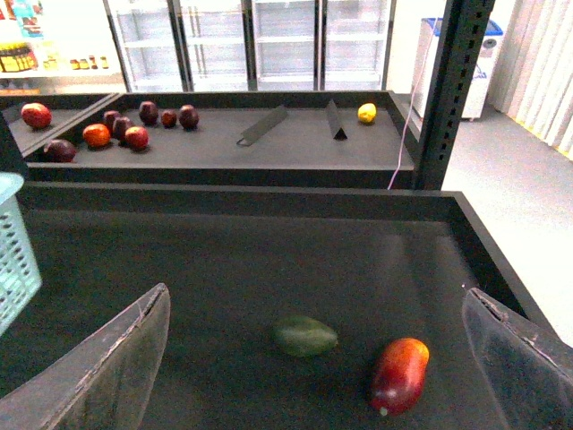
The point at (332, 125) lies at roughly 131.0cm from the camera.
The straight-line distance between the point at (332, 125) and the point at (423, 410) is 104.0cm.
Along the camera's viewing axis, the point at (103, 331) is 7.8cm out.
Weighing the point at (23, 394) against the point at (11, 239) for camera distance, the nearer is the point at (23, 394).
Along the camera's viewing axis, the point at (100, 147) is 122.7cm out.
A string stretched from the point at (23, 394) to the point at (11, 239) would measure 55.6cm.
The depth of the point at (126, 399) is 7.8cm.
